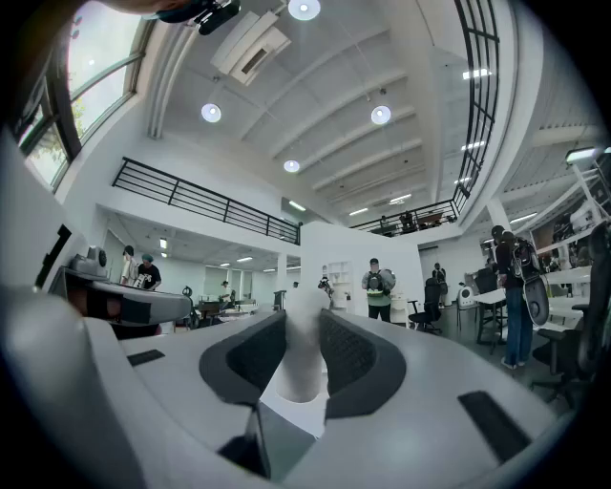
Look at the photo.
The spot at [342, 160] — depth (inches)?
214.6 inches
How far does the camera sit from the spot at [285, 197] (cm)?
575.0 centimeters
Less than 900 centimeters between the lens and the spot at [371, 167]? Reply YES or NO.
YES
